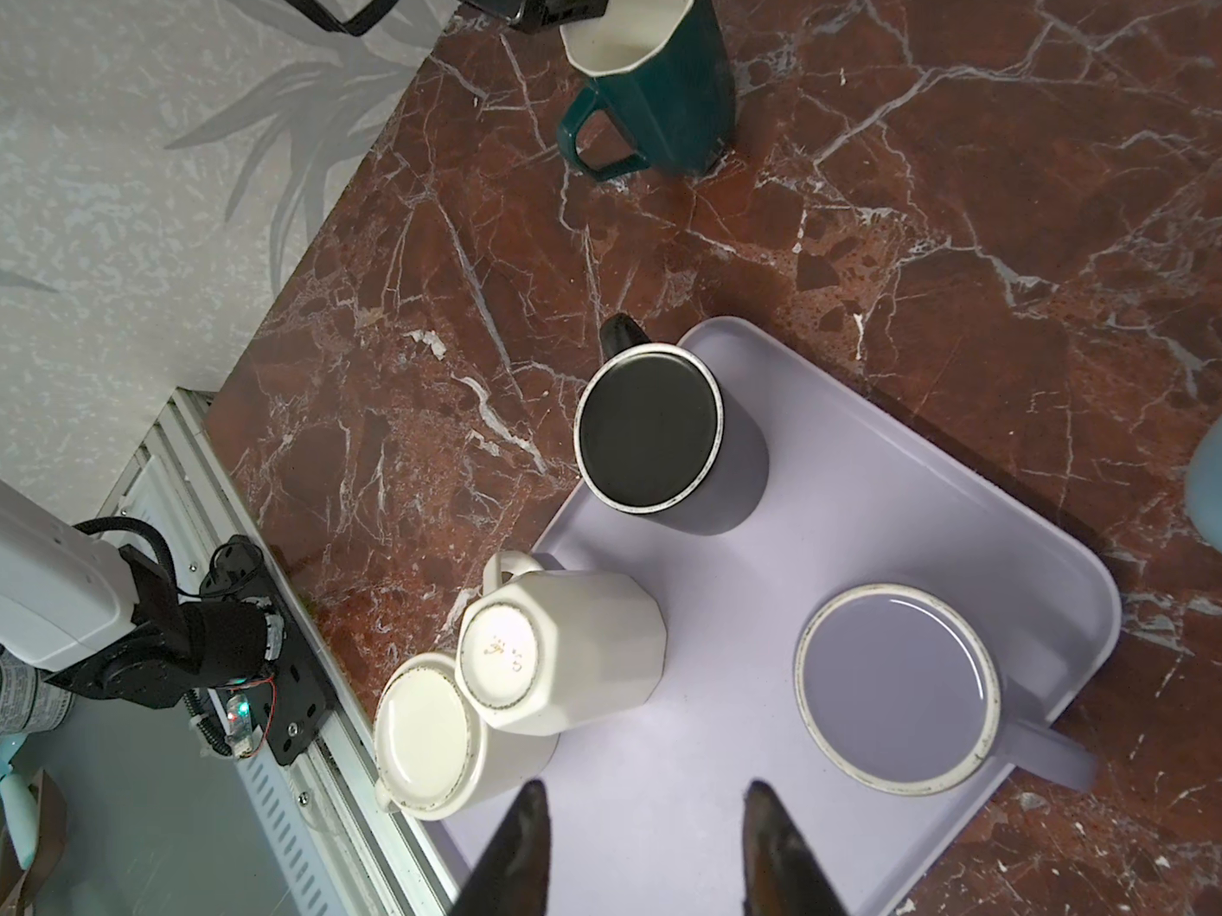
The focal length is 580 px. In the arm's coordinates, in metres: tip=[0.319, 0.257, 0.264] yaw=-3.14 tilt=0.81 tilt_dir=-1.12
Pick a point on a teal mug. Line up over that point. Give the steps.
Teal mug: pixel (673, 80)
Going straight down, the gripper lands at: (809, 701)
Error right in the image ≈ -0.055 m
Error up in the image ≈ 0.307 m
Image right, in the arm's axes = (cos(yaw), sin(yaw)) = (cos(-3.14), sin(-3.14)) = (-1.000, -0.002)
Image up, in the arm's axes = (-sin(yaw), cos(yaw)) = (0.002, -1.000)
Move = error right × image right + error up × image up = -0.055 × (-1.000, -0.002) + 0.307 × (0.002, -1.000) = (0.056, -0.307) m
Target = tip + move = (0.319, 0.257) + (0.056, -0.307) = (0.375, -0.050) m
Distance to move = √(0.056² + (-0.307)²) = 0.312 m
Lined up already (within 0.02 m)? 0.312 ≥ 0.02, so no
